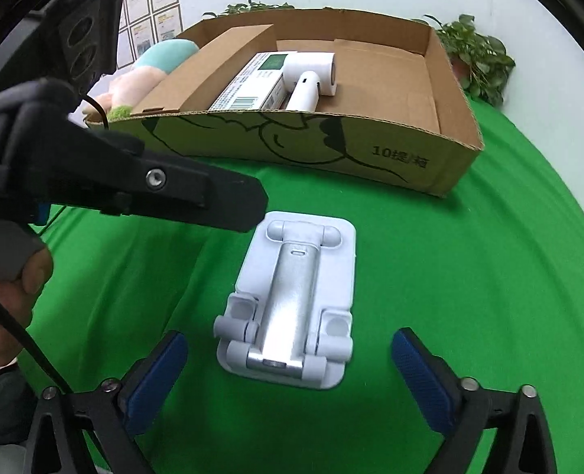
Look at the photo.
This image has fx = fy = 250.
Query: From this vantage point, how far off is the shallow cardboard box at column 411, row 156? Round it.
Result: 16 cm
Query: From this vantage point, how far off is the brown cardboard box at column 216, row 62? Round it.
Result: 22 cm
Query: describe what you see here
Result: A black gripper is over a white plastic gadget on a green cloth, with a cardboard box holding a few items behind it and a potted plant in the background.
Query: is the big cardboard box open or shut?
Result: Open at the top
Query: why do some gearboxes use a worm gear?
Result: It gives a large speed reduction in a small space and often resists being driven backwards.
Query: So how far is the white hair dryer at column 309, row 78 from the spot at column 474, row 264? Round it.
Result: 23 cm
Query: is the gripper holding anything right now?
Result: No, there's nothing between its fingers.
